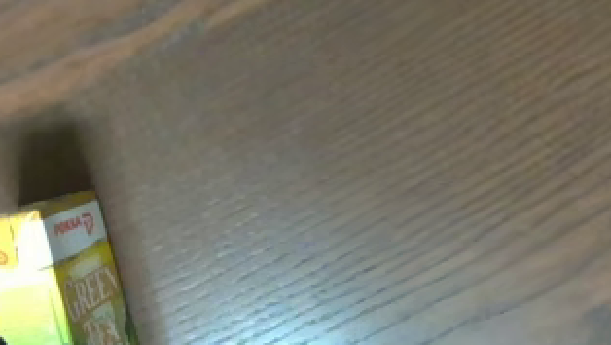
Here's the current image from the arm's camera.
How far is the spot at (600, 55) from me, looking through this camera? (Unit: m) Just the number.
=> 0.260
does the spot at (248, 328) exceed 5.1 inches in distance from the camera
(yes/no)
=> yes
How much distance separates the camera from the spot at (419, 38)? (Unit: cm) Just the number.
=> 26.4
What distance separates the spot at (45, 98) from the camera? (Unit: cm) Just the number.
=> 27.7
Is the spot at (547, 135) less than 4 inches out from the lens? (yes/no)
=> no
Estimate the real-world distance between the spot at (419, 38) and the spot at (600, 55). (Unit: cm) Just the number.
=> 7.6
